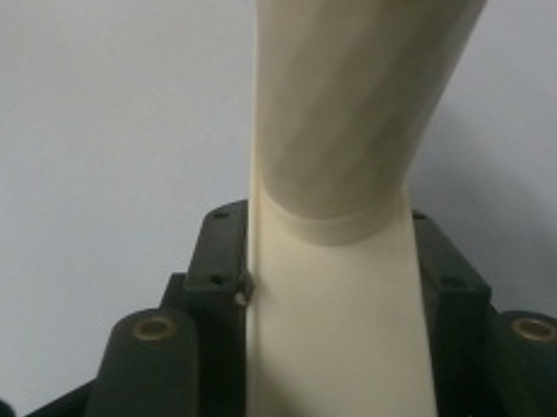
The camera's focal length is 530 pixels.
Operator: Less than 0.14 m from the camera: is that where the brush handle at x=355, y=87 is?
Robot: Yes.
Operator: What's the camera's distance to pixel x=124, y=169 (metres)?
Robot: About 0.236 m from the camera.
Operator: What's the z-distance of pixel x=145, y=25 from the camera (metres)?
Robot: Estimated at 0.270 m.
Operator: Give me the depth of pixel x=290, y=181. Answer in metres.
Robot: Roughly 0.079 m from the viewpoint.
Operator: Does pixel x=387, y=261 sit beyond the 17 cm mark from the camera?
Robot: No.
